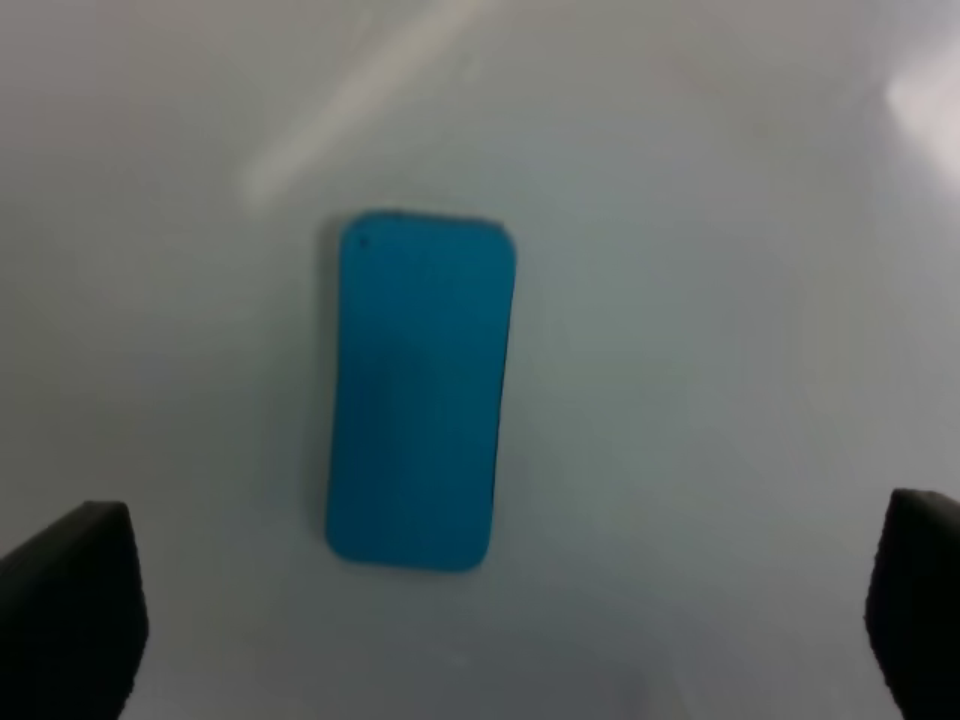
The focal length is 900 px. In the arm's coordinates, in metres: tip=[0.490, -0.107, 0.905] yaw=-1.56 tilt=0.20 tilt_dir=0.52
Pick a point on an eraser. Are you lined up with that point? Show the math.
Eraser: pixel (422, 387)
Where the gripper would land: (540, 359)
Gap right in the picture ≈ -0.032 m
Gap up in the picture ≈ -0.005 m
Picture right, in the arm's axes = (cos(yaw), sin(yaw)) = (cos(-1.56), sin(-1.56)) = (0.011, -1.000)
Picture up, in the arm's axes = (-sin(yaw), cos(yaw)) = (1.000, 0.011)
Move = gap right · picture right + gap up · picture up = -0.032 · (0.011, -1.000) + (-0.005) · (1.000, 0.011) = (-0.005, 0.032) m
Target = tip + move = (0.490, -0.107) + (-0.005, 0.032) = (0.485, -0.075) m
Distance to move = √((-0.005)² + 0.032²) = 0.032 m
Lined up (within 0.02 m)? 0.032 ≥ 0.02, so no
